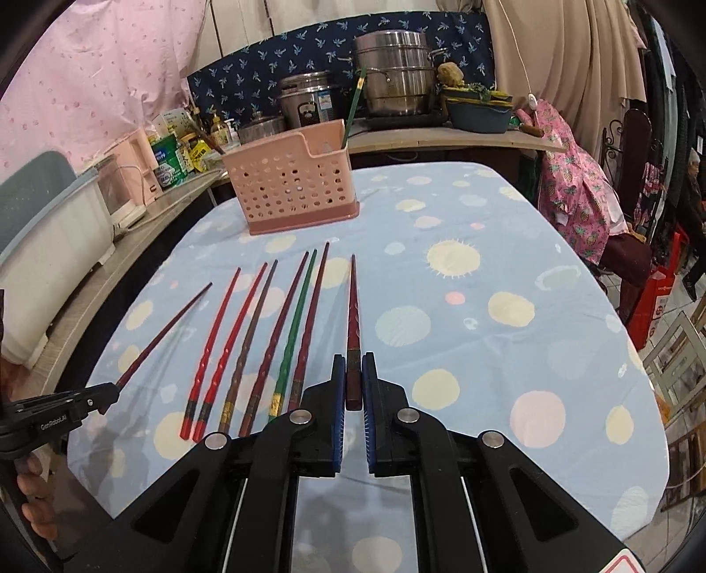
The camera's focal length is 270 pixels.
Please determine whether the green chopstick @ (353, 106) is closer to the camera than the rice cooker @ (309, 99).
yes
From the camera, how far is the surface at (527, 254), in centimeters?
27.7 centimeters
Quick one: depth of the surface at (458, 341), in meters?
0.216 meters
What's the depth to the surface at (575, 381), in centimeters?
15.9 centimeters
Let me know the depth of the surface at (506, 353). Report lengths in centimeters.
19.6 centimeters
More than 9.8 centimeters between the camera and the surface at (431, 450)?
no
